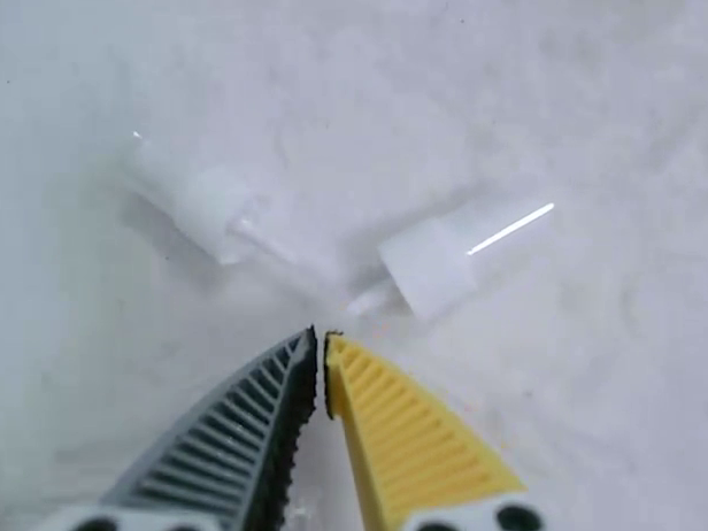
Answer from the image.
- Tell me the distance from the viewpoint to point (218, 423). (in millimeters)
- About 97 millimeters.
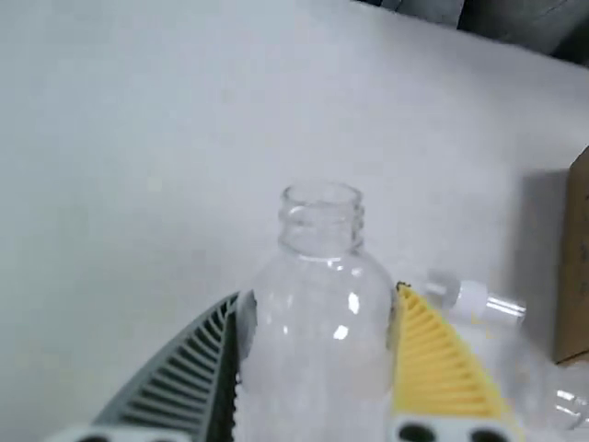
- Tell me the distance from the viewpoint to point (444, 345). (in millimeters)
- About 98 millimeters.
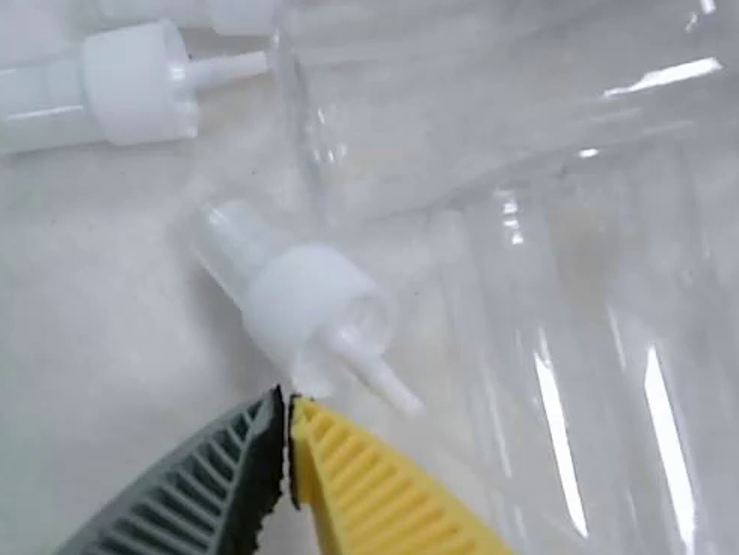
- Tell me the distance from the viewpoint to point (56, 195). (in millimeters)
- About 158 millimeters.
